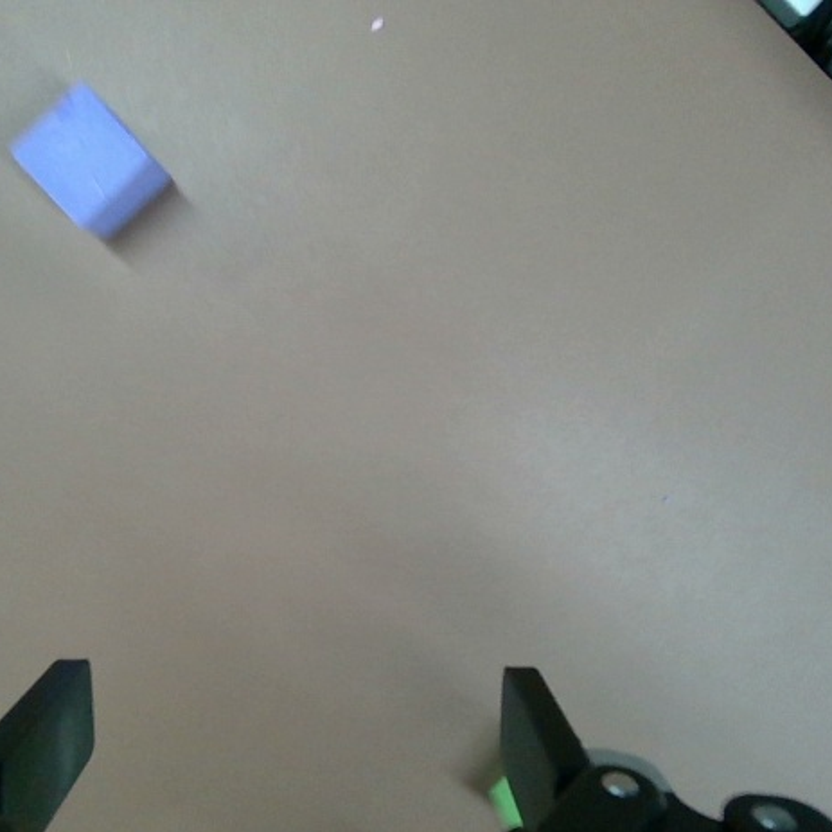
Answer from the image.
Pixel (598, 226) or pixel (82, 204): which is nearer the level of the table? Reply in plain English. Pixel (598, 226) is lower.
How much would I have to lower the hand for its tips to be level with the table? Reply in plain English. The drop is 35 centimetres.
